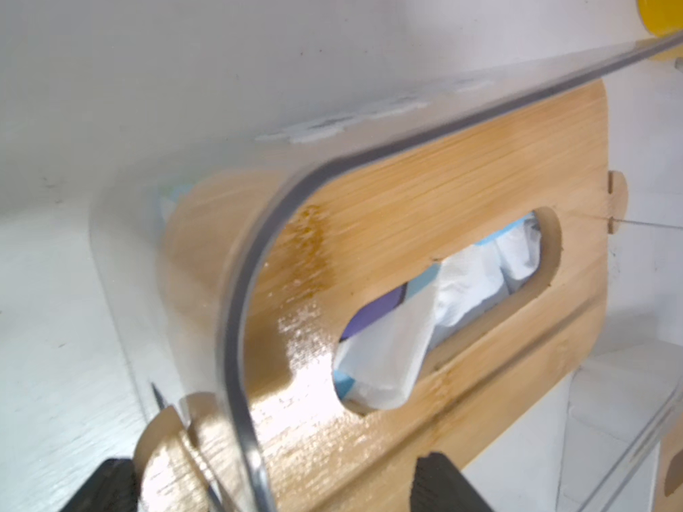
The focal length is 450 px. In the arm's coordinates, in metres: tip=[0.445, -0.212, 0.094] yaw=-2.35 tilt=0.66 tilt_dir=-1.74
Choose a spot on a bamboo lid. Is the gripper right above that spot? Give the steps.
Bamboo lid: pixel (410, 211)
Where the gripper would land: (254, 449)
Error right in the picture ≈ 0.046 m
Error up in the picture ≈ 0.049 m
Picture right, in the arm's axes = (cos(yaw), sin(yaw)) = (cos(-2.35), sin(-2.35)) = (-0.703, -0.711)
Picture up, in the arm's axes = (-sin(yaw), cos(yaw)) = (0.711, -0.703)
Move = error right × picture right + error up × picture up = 0.046 × (-0.703, -0.711) + 0.049 × (0.711, -0.703) = (0.003, -0.067) m
Goal = tip + move = (0.445, -0.212) + (0.003, -0.067) = (0.448, -0.279) m
Distance to move = √(0.003² + (-0.067)²) = 0.067 m
Lined up (within 0.02 m)? 0.067 ≥ 0.02, so no
